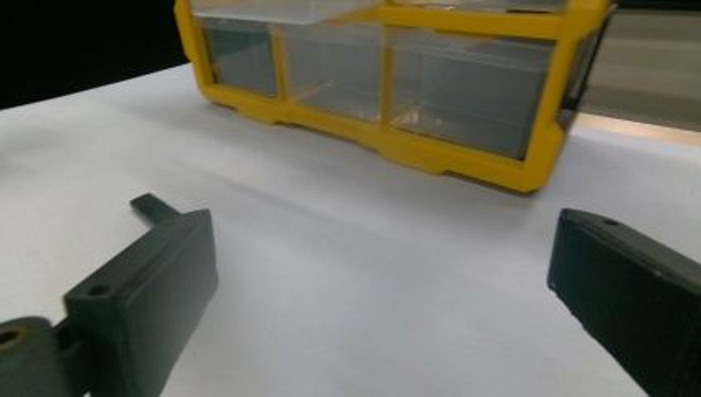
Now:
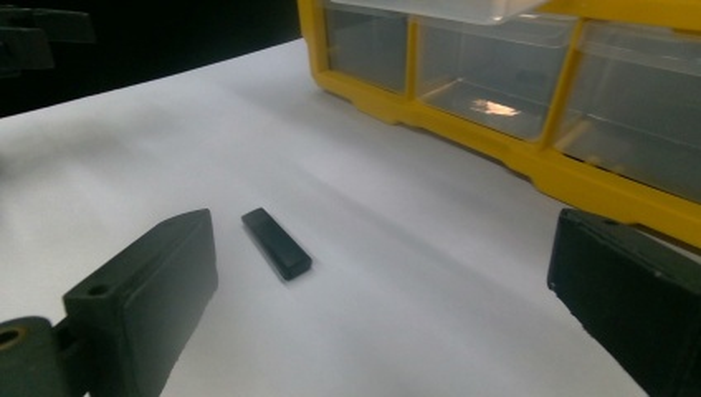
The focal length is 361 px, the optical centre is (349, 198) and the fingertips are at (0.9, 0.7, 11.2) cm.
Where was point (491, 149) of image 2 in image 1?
[348, 132]
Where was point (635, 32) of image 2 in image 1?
[420, 33]
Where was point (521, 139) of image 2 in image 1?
[367, 121]
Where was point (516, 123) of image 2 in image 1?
[368, 111]
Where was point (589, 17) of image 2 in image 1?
[387, 23]
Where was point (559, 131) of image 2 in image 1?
[392, 111]
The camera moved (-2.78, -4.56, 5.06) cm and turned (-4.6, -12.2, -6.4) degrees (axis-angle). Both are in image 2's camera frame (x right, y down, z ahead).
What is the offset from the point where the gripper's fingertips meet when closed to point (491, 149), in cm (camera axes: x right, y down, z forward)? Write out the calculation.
Same point in image 1: (348, 132)
Lens distortion: small
Without the rotation = (348, 132) rotated by (4.6, 12.2, 6.4) degrees = (436, 104)
Shift in x = 436 - 491 = -55 px
Pixels from centre = 436 - 349 = 87 px
Depth = (focal length * move right - pixels from centre * move ahead) / shift = (361 * (-2.78) - 87 * 5.06) / (-55) = (-1003.58 - 440.22) / (-55) = -1443.8 / (-55) = 26.3 cm
Right of the camera = (x - centre x) * depth / focal length = (491 - 349) * 26.3 / 361 = 10.3 cm
Down from the camera = (y - centre y) * depth / focal length = (149 - 198) * 26.3 / 361 = -3.6 cm
From the fingertips = (right, down, depth) - fingertips = (10.3, -3.6, 26.3) - (0.9, 0.7, 11.2) = (9.4, -4.3, 15.1) cm
Is that point where the fingertips would close? no
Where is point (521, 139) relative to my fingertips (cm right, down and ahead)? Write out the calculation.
Same point in image 1: (367, 121)
Lens distortion: small
Without the rotation = (367, 121) rotated by (4.6, 12.2, 6.4) degrees = (458, 94)
Shift in x = 458 - 521 = -63 px
Pixels from centre = 458 - 349 = 109 px
Depth = (focal length * move right - pixels from centre * move ahead) / shift = (361 * (-2.78) - 109 * 5.06) / (-63) = (-1003.58 - 551.54) / (-63) = -1555.12 / (-63) = 24.7 cm
Right of the camera = (x - centre x) * depth / focal length = (521 - 349) * 24.7 / 361 = 11.8 cm
Down from the camera = (y - centre y) * depth / focal length = (139 - 198) * 24.7 / 361 = -4.0 cm
From the fingertips = (right, down, depth) - fingertips = (11.8, -4.0, 24.7) - (0.9, 0.7, 11.2) = (10.9, -4.7, 13.5) cm
Is that point where the fingertips would close? no
